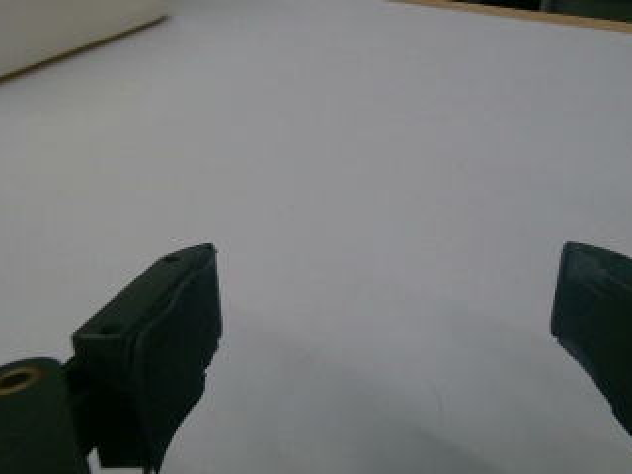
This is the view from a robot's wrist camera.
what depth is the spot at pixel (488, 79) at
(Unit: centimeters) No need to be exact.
29cm
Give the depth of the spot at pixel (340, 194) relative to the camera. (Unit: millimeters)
209mm
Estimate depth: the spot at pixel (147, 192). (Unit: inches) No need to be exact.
9in
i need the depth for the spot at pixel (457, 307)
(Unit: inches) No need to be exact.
6in
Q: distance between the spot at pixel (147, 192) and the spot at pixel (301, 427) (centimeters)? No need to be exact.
15cm
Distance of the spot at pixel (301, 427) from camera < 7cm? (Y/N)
N
